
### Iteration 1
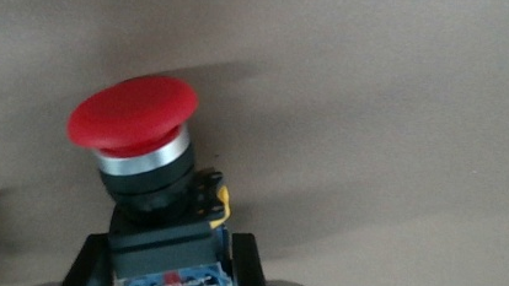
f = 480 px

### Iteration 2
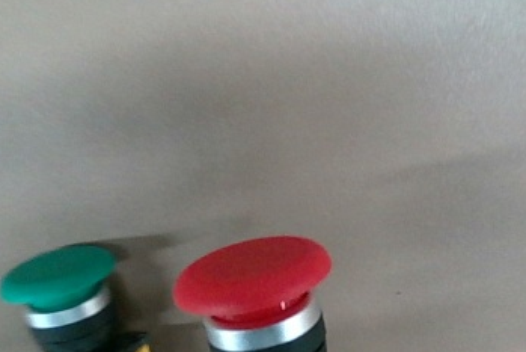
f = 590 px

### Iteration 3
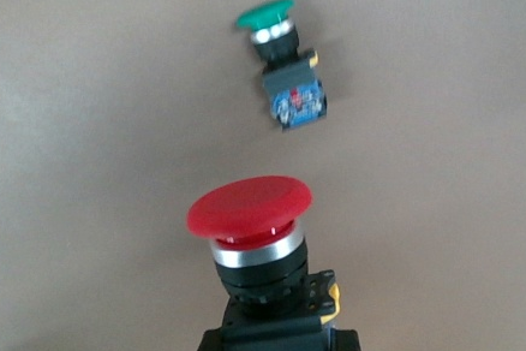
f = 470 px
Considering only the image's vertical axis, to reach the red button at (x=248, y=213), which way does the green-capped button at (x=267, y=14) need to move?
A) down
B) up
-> A
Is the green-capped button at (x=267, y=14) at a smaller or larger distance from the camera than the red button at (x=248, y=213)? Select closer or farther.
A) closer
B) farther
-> B
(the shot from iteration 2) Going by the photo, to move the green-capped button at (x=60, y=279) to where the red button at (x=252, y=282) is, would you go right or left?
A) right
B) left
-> A
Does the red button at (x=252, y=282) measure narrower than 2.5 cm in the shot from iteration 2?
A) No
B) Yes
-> A
